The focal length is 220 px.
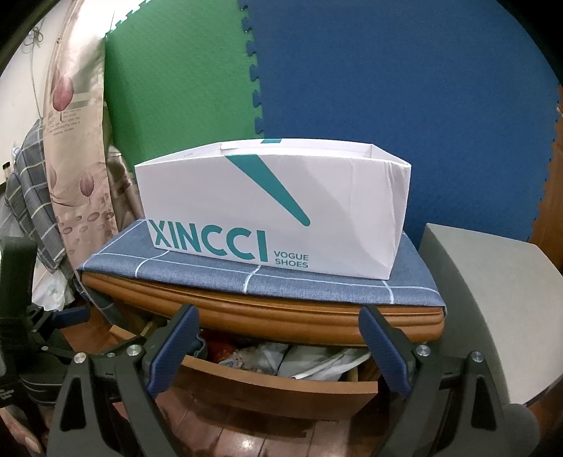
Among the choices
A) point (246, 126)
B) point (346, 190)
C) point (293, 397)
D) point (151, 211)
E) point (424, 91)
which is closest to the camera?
point (346, 190)

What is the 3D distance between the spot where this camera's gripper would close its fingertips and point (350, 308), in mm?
72

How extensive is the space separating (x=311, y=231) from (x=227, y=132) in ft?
1.563

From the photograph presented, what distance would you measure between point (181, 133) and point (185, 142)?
0.034 m

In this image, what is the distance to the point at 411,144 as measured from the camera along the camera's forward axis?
410 mm

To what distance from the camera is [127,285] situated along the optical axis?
7.92 inches

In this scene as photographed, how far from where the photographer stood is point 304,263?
0.672ft

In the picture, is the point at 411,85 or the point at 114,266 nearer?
the point at 114,266

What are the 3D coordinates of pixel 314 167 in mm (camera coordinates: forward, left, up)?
(156, -28, 57)

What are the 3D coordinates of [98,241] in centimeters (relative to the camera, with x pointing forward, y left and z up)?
(52.9, 58.8, 0.4)

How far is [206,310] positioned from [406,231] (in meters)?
0.553

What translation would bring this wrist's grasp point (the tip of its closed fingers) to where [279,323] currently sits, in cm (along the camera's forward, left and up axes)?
(4.2, -0.1, -3.1)

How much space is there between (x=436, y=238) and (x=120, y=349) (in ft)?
1.508

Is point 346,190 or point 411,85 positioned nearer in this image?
point 346,190

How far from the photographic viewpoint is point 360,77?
36.0cm

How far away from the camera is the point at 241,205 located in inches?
7.51

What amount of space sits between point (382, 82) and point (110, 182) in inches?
36.11

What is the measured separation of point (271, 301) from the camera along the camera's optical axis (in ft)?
0.577

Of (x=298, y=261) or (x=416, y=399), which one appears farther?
(x=298, y=261)

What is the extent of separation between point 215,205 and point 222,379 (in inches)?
7.33

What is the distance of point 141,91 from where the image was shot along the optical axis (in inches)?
19.40

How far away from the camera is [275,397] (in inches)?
7.83

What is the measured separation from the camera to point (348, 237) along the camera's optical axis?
0.590 ft

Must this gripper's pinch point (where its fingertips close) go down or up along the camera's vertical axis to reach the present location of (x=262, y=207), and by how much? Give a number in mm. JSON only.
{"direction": "up", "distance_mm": 66}

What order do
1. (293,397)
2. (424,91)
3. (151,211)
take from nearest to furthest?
(293,397) → (151,211) → (424,91)

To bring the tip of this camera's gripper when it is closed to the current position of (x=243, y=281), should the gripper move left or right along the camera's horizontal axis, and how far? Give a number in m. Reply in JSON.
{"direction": "left", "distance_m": 0.030}

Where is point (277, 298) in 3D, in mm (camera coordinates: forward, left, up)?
(178, 1, -47)
